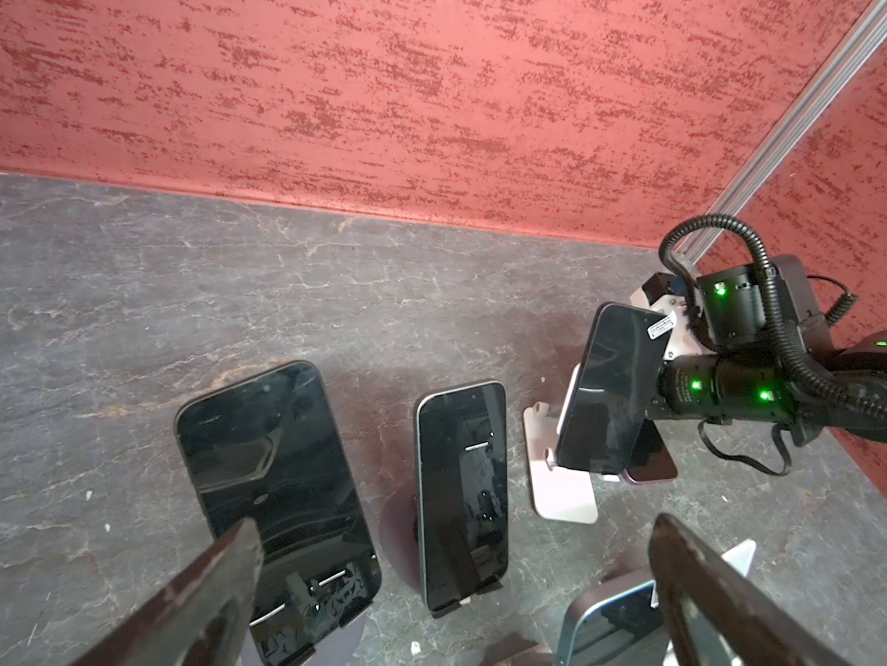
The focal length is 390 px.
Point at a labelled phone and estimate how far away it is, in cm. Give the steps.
Position in the image: (612, 393)
Edge pixels: (612, 474), (645, 309)
Apparent size = sqrt((645 - 612)^2 + (474 - 309)^2) = 168 px
Physical size ≈ 14.7 cm
Distance from the camera = focal length * physical size / apparent size = 390 * 14.7 / 168 = 34.1 cm
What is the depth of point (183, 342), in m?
0.383
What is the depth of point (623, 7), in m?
0.494
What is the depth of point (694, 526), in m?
0.410
